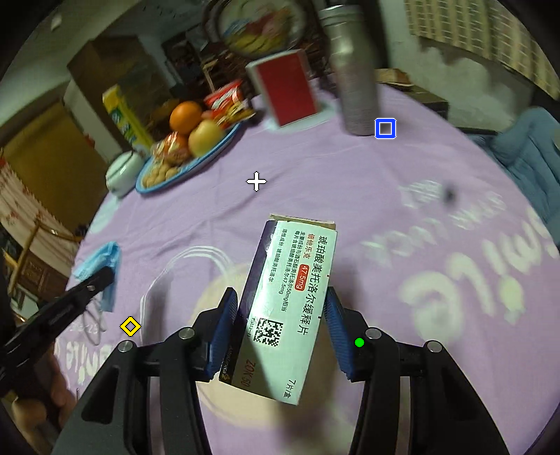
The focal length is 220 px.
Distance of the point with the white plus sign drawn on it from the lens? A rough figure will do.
Approximately 304 millimetres.
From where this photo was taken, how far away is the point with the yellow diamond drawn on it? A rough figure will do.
Approximately 225 millimetres.
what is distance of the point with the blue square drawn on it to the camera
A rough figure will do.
Approximately 291 millimetres.
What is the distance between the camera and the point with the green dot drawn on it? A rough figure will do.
Approximately 71 millimetres.
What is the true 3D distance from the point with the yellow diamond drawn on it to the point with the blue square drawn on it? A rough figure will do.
Approximately 489 millimetres.
